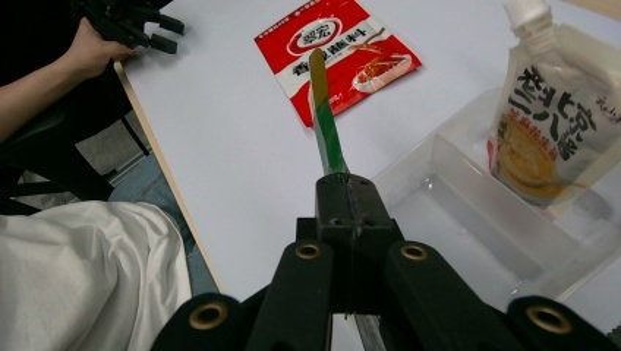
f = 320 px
Compute the depth of point (511, 103) in camera coordinates. I need it in cm. Number only.
22.2
Compute the depth of point (129, 198) in camera coordinates. I need it in cm. Number only.
58.3
Compute the depth of point (88, 287) in camera coordinates. I need it in cm. Number only.
40.3
Compute the depth of point (547, 32) in camera coordinates. I need it in cm. Number only.
17.1
Compute the depth of point (240, 59) in camera coordinates. I need it in cm. Number only.
49.8
Compute the depth of point (116, 173) in camera coordinates. I need it in cm. Number only.
145.9
For the log: distance between point (125, 212) and point (240, 59)? I need it in cm. Number only.
32.1
need distance point (511, 103) to point (88, 287)
I need it in cm. Number only.
50.0
